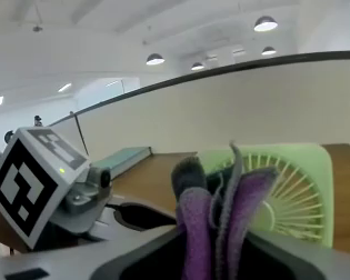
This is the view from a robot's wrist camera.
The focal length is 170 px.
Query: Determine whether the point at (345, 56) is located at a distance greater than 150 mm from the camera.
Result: yes
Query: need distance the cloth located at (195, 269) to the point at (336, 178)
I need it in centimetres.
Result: 34.7
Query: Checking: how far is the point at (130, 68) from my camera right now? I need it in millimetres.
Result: 5445
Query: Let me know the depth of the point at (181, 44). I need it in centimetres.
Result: 530.7
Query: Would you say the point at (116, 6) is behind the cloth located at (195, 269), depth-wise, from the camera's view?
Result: yes
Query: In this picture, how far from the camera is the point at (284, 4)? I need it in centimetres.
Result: 330.4
